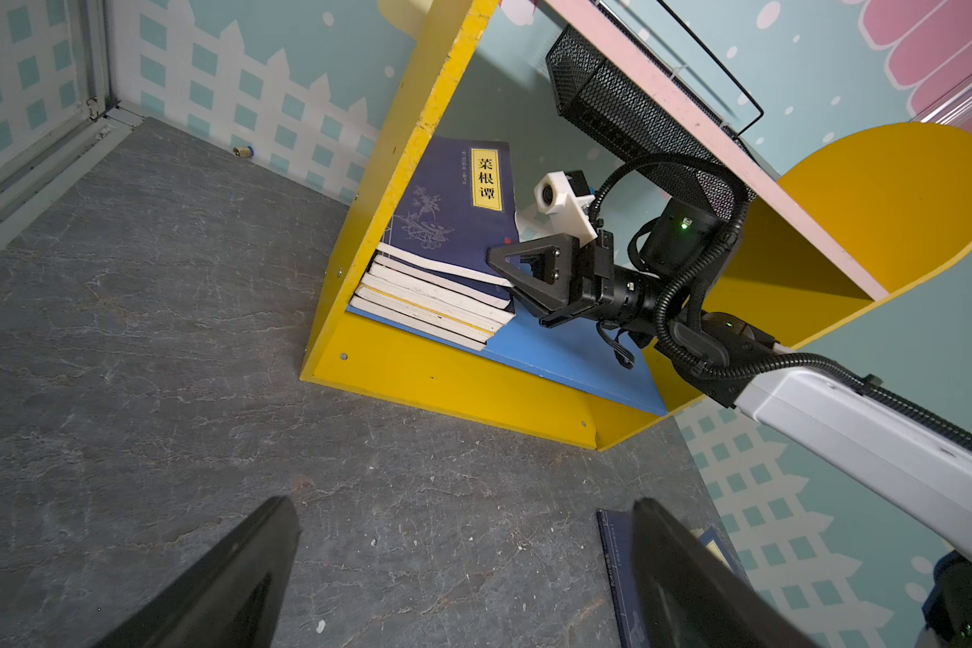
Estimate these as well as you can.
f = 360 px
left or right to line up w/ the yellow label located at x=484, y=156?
Right, judging by the image.

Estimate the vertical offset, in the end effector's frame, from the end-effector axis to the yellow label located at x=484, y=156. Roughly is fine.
The TCP, moving up or down in the end effector's frame to center on the yellow label located at x=484, y=156, needs to go 0.05m up.

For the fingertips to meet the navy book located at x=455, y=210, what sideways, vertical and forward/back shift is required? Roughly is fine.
You'd move 0.00m to the left, 0.01m up and 0.30m forward.

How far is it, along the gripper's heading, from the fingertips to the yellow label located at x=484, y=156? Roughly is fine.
The yellow label located at x=484, y=156: 0.38m.

